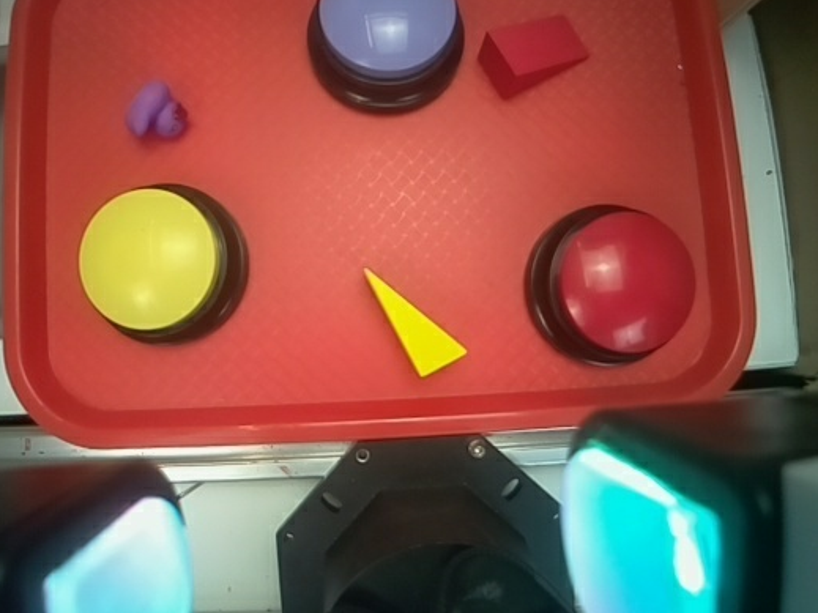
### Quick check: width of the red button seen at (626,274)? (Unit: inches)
about 2.8in

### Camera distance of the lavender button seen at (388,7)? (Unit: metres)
about 0.262m

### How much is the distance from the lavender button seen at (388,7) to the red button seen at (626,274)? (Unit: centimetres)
about 18.2cm

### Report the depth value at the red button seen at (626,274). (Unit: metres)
about 0.256m

